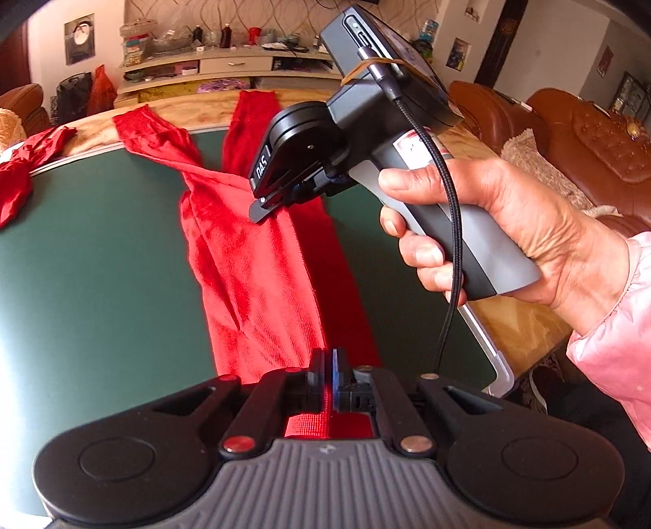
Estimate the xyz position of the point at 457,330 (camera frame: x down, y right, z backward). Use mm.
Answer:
(59, 150, -334)

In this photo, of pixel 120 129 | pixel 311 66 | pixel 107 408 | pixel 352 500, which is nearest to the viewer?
pixel 352 500

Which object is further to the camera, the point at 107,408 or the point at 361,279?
the point at 361,279

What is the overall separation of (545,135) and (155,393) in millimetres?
2147

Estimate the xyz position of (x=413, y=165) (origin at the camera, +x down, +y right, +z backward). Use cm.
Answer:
(-6.4, 4.6, -15.5)

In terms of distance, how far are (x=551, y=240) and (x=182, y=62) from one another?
7.008 ft

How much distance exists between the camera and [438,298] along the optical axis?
1.171 feet

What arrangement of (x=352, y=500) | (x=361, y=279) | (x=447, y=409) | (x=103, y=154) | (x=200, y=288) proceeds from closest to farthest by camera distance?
(x=352, y=500) < (x=447, y=409) < (x=200, y=288) < (x=361, y=279) < (x=103, y=154)

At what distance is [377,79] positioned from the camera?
124 mm

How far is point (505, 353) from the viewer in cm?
34.1

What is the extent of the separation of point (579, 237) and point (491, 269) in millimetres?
57

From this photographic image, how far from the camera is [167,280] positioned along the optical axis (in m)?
0.295

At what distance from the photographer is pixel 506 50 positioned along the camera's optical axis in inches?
106.42

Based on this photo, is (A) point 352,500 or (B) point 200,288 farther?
(B) point 200,288

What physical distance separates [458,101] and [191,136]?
1.591 meters

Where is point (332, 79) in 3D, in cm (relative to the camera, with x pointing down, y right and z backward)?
(-143.2, 1.5, -183.2)

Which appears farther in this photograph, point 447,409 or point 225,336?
point 225,336

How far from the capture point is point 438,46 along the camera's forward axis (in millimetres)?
2043

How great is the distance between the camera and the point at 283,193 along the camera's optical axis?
0.225 meters

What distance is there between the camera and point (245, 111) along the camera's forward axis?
0.602 meters

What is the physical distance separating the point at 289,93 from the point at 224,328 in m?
0.738

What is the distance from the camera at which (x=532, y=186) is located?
0.126 meters

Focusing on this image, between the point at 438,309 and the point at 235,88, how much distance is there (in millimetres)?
1397
